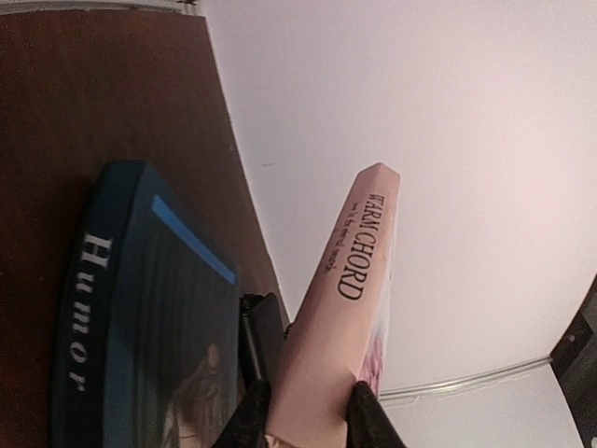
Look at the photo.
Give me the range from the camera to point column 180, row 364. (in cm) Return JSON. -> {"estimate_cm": 17.1}
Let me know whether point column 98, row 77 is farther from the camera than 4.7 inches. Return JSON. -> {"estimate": true}
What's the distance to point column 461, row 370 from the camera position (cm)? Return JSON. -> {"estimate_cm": 94.2}
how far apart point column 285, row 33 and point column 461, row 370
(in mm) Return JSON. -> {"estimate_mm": 1107}
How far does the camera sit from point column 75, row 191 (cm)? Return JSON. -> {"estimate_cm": 14.5}
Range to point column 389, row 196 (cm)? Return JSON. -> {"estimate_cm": 19.3}
